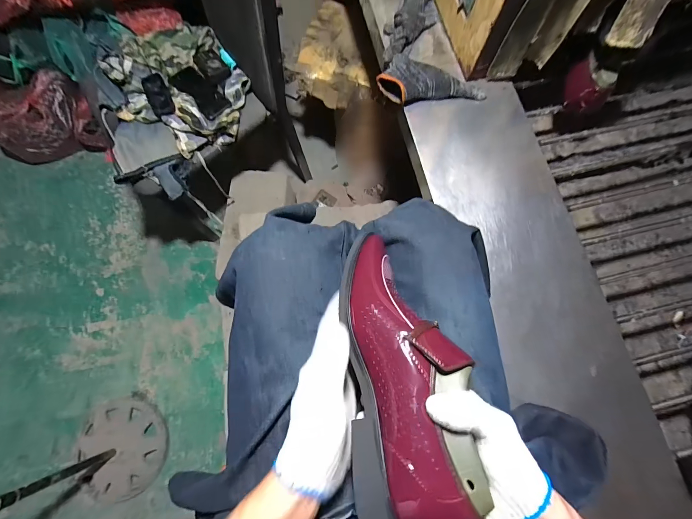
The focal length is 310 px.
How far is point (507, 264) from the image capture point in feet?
1.594

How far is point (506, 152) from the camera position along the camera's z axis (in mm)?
523

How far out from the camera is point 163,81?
2.643 ft

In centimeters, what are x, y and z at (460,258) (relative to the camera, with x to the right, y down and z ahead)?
(13.5, -0.1, 37.1)

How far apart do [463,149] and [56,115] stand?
1.566m

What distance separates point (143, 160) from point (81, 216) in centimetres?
72.2

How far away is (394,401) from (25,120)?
1.680m

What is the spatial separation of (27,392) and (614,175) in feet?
6.086

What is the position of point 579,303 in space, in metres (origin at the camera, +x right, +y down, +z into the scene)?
(0.348, 0.066, 0.468)

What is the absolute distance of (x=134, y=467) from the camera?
1.005 meters

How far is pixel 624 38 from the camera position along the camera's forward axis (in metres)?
0.462

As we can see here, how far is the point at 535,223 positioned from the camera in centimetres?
49.4

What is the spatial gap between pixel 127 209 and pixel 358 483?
4.655 ft

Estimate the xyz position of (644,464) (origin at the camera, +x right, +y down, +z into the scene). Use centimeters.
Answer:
(41.8, 28.6, 43.8)

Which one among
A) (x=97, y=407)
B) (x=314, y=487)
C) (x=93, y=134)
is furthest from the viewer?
(x=93, y=134)

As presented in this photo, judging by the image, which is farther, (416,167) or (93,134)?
(93,134)

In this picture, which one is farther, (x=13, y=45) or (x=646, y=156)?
(x=13, y=45)

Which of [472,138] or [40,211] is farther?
[40,211]

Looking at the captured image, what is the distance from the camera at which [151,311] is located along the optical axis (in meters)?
1.158

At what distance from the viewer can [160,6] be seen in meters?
1.149

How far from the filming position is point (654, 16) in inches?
17.18

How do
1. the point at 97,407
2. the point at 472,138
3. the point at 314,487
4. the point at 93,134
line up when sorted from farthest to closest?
the point at 93,134
the point at 97,407
the point at 472,138
the point at 314,487

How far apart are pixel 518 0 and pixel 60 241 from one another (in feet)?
5.238
